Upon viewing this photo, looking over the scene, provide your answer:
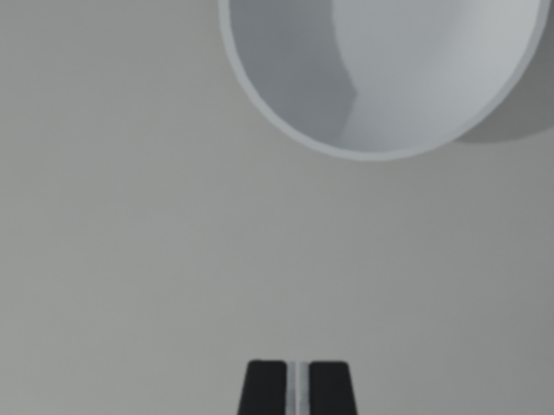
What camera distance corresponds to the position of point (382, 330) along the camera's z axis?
0.825ft

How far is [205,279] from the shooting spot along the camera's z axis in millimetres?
241

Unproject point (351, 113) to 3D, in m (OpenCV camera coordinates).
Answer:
(0.025, -0.031, 0.194)

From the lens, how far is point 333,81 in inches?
7.58

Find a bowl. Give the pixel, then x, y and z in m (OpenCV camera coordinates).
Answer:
[382,15], at (0.033, -0.060, 0.182)

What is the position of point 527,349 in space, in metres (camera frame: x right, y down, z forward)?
(0.112, 0.064, 0.254)

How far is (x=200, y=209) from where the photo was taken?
0.737 feet

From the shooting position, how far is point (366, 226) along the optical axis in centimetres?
22.5

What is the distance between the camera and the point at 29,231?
23.3cm

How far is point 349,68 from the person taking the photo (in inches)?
7.50

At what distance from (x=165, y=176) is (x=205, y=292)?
5.6 cm

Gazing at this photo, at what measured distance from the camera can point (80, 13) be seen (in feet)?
0.623
